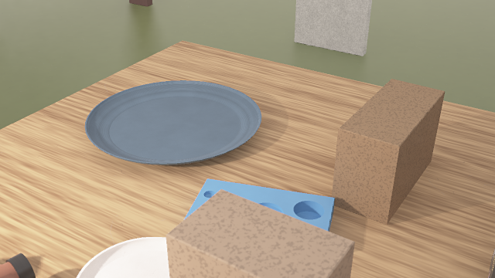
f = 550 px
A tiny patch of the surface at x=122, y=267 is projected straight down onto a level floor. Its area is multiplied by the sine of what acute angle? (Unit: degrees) 90
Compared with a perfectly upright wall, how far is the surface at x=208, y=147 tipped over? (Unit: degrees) 90
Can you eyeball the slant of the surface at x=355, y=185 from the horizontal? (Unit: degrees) 90
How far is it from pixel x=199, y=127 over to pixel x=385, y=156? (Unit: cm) 30.5
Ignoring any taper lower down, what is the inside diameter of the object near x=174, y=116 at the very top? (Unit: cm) 24.3
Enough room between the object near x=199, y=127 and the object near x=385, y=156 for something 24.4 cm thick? No.
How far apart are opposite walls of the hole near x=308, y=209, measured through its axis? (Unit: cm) 3.3
